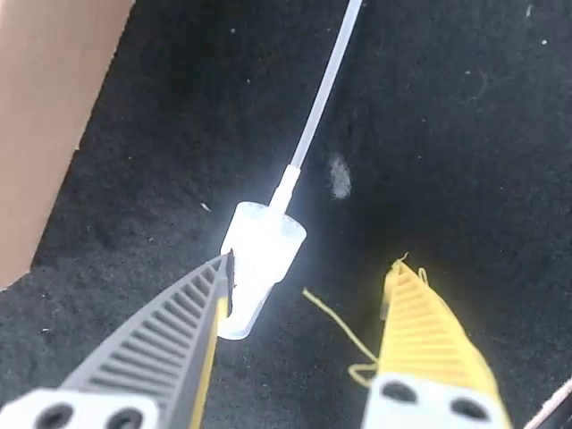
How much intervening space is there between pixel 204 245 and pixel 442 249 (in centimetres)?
8.4

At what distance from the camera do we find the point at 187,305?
10.4cm

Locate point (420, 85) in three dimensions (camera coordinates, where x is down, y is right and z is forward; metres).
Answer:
(-0.039, 0.046, 0.129)

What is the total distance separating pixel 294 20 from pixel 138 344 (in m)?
0.104

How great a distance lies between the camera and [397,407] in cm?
7.2

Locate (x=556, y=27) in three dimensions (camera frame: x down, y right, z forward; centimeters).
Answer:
(-5.5, 8.5, 12.3)

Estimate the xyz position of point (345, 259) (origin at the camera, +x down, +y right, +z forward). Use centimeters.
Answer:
(1.8, 2.5, 14.5)

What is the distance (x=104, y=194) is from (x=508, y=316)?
150 millimetres

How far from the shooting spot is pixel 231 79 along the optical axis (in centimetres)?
13.4

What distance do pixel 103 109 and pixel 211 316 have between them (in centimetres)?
8.2

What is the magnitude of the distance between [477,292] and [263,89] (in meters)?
0.102

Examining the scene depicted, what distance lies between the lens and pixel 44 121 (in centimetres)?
11.4

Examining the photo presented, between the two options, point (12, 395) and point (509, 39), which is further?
point (12, 395)

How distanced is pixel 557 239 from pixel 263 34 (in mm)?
119

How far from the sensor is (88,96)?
13.2cm

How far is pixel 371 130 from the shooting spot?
0.438 ft

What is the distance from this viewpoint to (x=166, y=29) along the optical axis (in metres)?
0.132

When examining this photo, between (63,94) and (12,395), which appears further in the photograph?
(12,395)

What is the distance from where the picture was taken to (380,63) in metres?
0.129

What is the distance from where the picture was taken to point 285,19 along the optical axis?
0.128 meters

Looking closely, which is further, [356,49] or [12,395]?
[12,395]
